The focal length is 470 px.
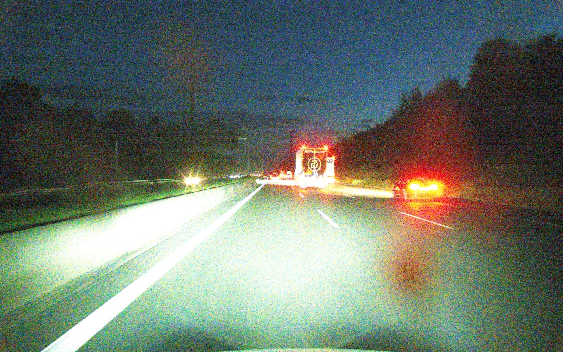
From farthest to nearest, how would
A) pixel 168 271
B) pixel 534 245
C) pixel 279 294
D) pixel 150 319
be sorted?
pixel 534 245
pixel 168 271
pixel 279 294
pixel 150 319

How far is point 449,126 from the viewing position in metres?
65.1

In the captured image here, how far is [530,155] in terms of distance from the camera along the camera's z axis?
35753 mm

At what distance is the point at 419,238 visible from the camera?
469 inches

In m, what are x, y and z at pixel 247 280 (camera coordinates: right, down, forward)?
(-0.57, 1.50, 6.95)

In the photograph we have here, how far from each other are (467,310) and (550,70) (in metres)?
42.5

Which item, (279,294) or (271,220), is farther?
(271,220)

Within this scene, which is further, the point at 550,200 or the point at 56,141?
the point at 56,141

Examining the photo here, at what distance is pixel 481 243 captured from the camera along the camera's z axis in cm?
1108

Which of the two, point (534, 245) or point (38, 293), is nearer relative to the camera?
point (38, 293)

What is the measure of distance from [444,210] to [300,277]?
15.7 meters

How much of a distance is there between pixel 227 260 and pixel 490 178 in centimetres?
3114

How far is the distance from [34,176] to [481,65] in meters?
53.2

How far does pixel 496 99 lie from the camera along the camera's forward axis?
143 feet

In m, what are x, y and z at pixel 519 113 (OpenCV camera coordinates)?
(20.79, -5.06, 42.26)

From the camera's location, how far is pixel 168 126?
78.3 metres

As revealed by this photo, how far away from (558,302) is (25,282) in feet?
21.4

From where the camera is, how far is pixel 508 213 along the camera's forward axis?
19875mm

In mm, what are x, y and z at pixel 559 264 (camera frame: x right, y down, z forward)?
(4886, 1559, 8475)

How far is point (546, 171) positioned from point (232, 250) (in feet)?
91.5

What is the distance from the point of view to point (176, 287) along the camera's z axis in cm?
660

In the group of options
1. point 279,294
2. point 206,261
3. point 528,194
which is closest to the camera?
point 279,294

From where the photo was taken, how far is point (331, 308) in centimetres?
553
